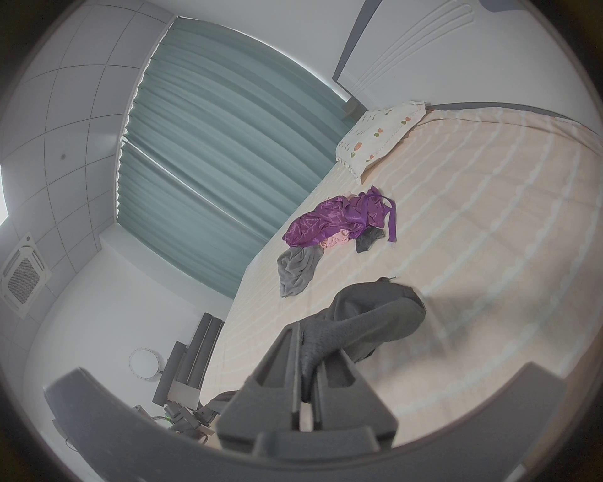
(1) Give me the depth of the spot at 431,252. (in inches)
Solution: 9.9 in
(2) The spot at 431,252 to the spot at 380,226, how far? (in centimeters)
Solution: 16.9 cm
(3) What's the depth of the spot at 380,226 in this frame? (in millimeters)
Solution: 406 mm
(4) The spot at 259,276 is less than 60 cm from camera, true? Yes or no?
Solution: No
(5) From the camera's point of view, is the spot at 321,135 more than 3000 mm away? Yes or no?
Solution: No
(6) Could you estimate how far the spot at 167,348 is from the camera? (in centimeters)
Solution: 178.4 cm
